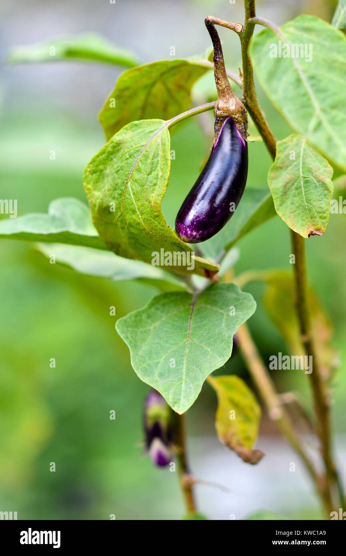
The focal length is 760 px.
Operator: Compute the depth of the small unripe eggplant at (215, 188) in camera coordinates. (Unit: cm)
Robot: Looks like 52.4 cm.
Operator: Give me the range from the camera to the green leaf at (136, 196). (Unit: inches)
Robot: 21.1 in, roughly.
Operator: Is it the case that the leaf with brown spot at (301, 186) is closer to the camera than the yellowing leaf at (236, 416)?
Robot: Yes.
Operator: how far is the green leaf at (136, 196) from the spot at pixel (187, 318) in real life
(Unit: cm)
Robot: Close to 11.2 cm.
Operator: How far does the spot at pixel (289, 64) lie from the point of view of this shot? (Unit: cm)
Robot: Looks like 48.7 cm.
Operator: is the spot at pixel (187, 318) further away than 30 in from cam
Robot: No.
